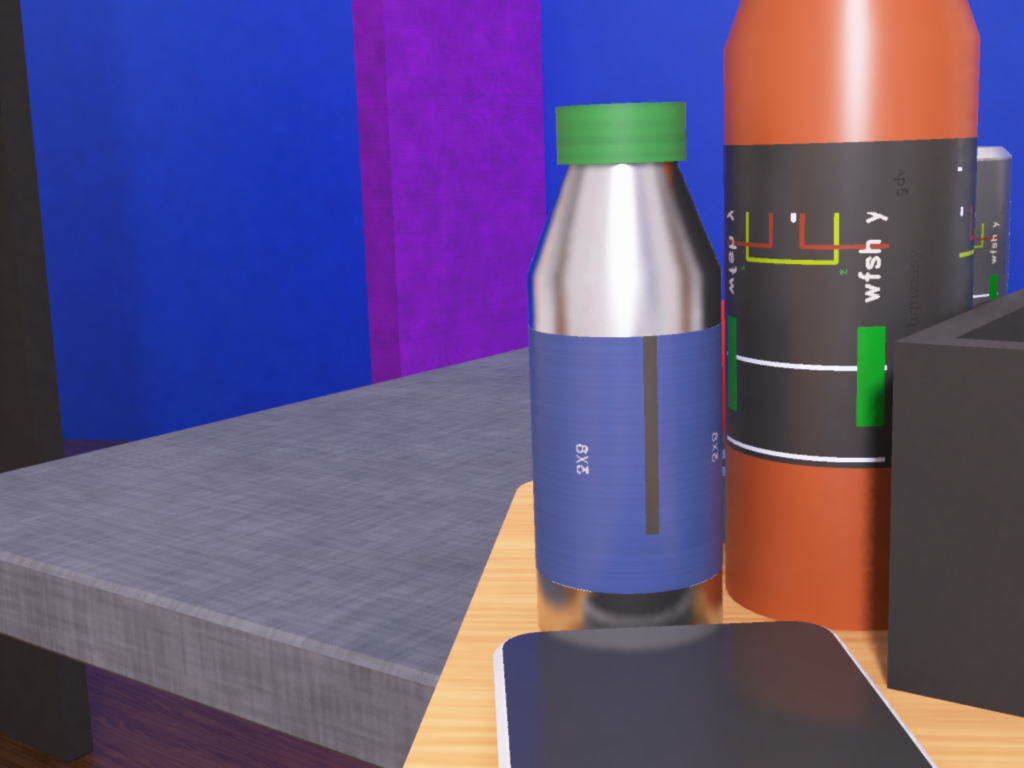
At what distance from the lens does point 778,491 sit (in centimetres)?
31.6

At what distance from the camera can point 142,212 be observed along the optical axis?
11.103ft

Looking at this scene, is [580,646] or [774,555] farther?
[774,555]

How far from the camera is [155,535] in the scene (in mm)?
417

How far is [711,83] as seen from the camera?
3.061m

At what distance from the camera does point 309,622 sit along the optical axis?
1.101 ft

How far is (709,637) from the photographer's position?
0.291m

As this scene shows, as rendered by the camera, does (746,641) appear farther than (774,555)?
No

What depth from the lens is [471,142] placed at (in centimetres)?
272.9

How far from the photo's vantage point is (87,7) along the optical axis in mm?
3309

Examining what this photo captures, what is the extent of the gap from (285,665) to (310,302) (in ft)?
10.049

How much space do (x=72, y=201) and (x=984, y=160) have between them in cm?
319.8

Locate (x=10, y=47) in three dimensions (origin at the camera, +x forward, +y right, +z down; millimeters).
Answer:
(1507, -576, -387)

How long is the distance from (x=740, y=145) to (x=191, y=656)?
0.195m

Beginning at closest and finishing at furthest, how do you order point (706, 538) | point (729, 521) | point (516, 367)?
1. point (706, 538)
2. point (729, 521)
3. point (516, 367)

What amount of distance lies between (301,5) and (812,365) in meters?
3.100

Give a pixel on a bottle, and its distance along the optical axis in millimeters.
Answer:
(625, 381), 291 millimeters

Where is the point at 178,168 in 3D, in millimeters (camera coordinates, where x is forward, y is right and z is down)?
(3344, -850, -549)
